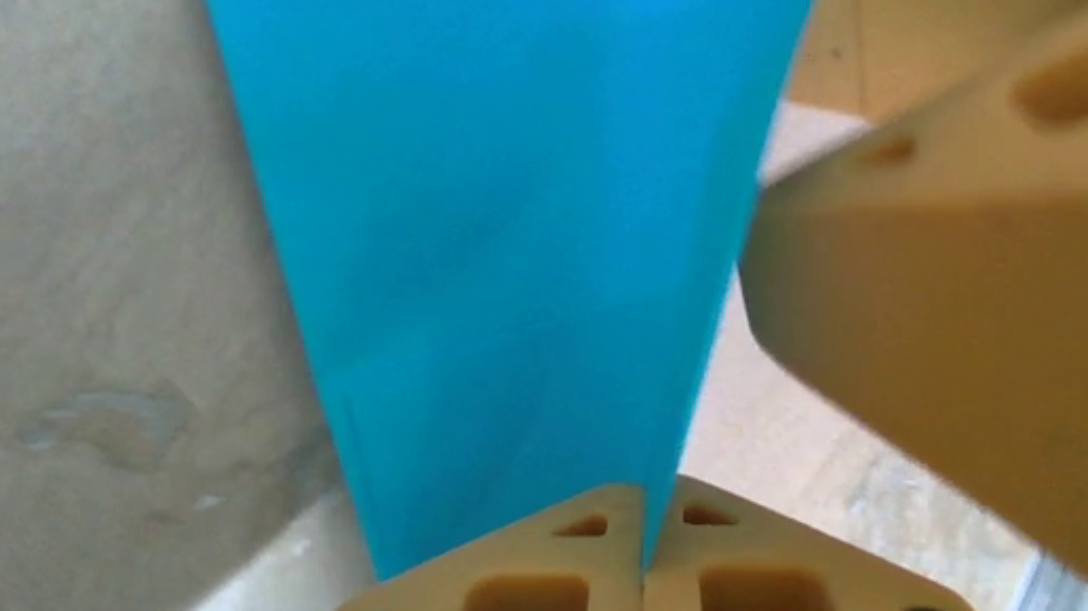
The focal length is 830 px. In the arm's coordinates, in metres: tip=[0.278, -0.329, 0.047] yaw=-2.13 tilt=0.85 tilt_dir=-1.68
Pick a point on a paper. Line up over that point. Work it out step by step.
Paper: at (513, 93)
Going straight down, the gripper lands at: (552, 472)
Gap right in the picture ≈ -0.005 m
Gap up in the picture ≈ 0.048 m
Picture right, in the arm's axes = (cos(yaw), sin(yaw)) = (cos(-2.13), sin(-2.13)) = (-0.531, -0.848)
Picture up, in the arm's axes = (-sin(yaw), cos(yaw)) = (0.848, -0.531)
Move = gap right × picture right + gap up × picture up = -0.005 × (-0.531, -0.848) + 0.048 × (0.848, -0.531) = (0.043, -0.021) m
Goal = tip + move = (0.278, -0.329) + (0.043, -0.021) = (0.321, -0.350) m
Length of the move = √(0.043² + (-0.021)²) = 0.048 m
Lined up to begin with (within 0.02 m)? 0.048 ≥ 0.02, so no
